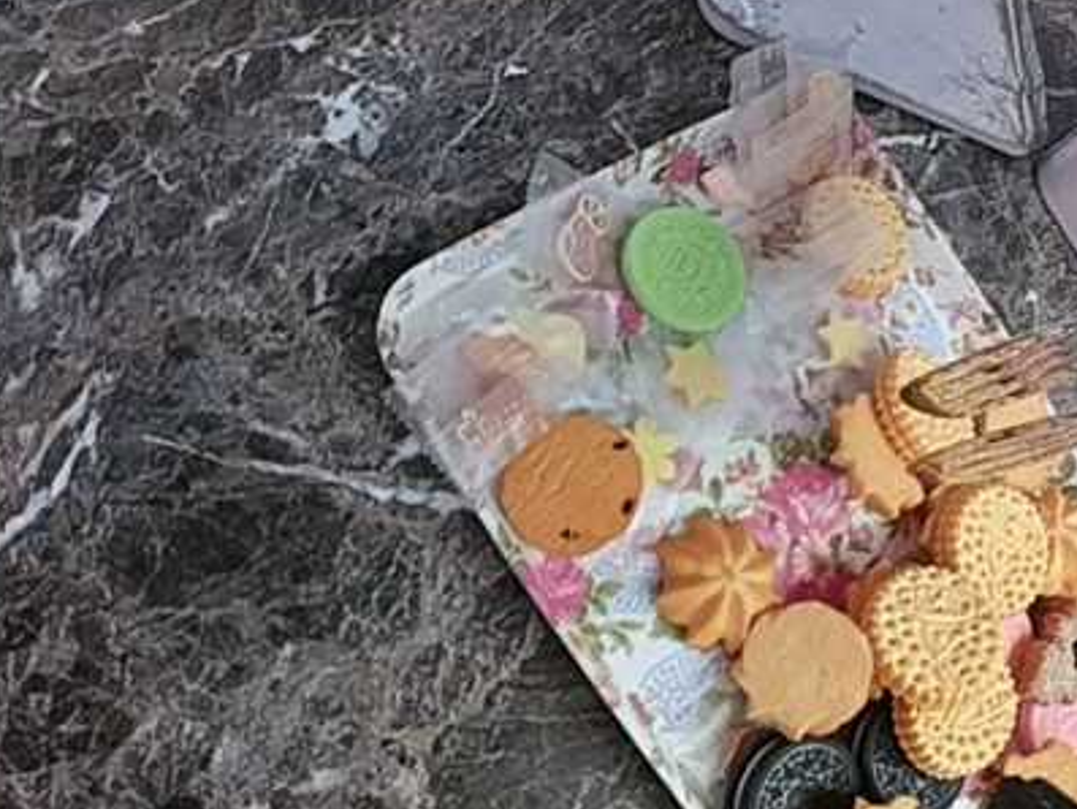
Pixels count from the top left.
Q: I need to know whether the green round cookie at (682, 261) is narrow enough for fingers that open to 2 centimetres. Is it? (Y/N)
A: N.
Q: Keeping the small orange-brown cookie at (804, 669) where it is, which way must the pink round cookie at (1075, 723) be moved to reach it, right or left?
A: Left.
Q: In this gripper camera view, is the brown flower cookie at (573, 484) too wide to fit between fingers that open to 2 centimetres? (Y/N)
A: Y.
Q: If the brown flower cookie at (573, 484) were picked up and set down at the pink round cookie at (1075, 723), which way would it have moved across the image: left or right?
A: Right.
